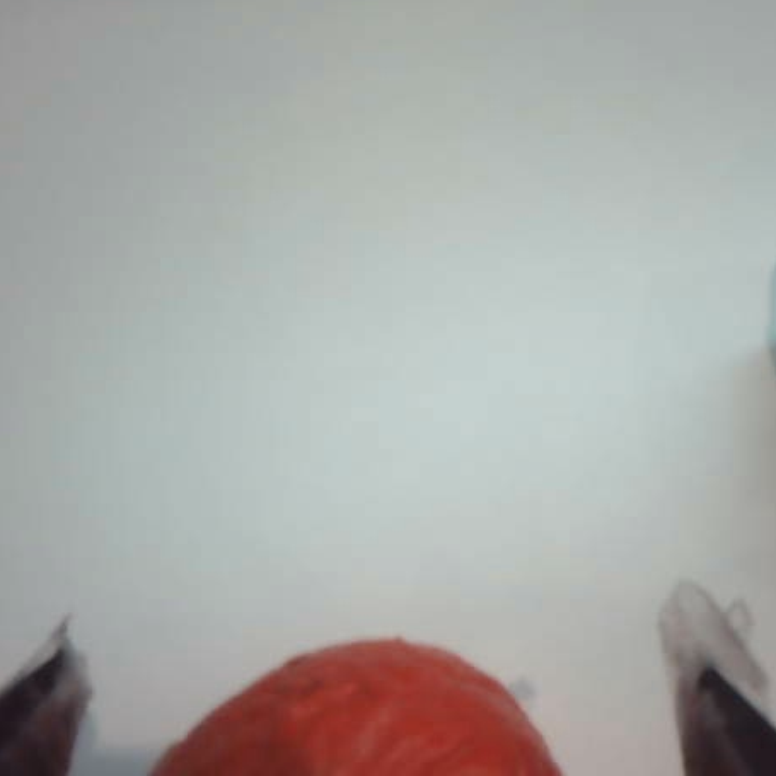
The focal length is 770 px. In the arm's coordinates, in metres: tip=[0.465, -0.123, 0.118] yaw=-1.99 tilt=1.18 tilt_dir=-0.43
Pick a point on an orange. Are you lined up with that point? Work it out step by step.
Orange: at (367, 715)
Spot straight below the gripper: (373, 717)
Error right in the picture ≈ 0.000 m
Error up in the picture ≈ 0.000 m
Picture right, in the arm's axes = (cos(yaw), sin(yaw)) = (cos(-1.99), sin(-1.99)) = (-0.407, -0.913)
Picture up, in the arm's axes = (-sin(yaw), cos(yaw)) = (0.913, -0.407)
Move = error right · picture right + error up · picture up = 0.000 · (-0.407, -0.913) + 0.000 · (0.913, -0.407) = (0.000, 0.000) m
Goal = tip + move = (0.465, -0.123) + (0.000, 0.000) = (0.465, -0.123) m
Length of the move = √(0.000² + 0.000²) = 0.000 m
Lined up (within 0.02 m)? 0.000 < 0.02, so yes
